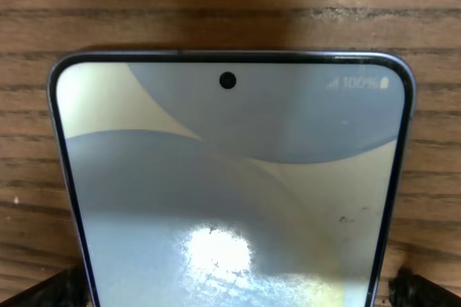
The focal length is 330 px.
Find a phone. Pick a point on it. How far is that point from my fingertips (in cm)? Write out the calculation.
Where the fingertips would meet: pixel (240, 288), depth: about 9.5 cm
Phone: pixel (232, 149), depth: about 7.6 cm
Forward = object depth - fingertip depth = 7.6 - 9.5 = -1.9 cm
Right of the fingertips: about -0.2 cm
Down from the fingertips: about -3.9 cm
Distance = sqrt(forward^2 + right^2 + down^2) = sqrt((-1.9)^2 + (-0.2)^2 + (-3.9)^2) = 4.3 cm
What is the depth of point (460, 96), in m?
0.074
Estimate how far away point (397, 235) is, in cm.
8.8
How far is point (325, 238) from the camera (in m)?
0.085
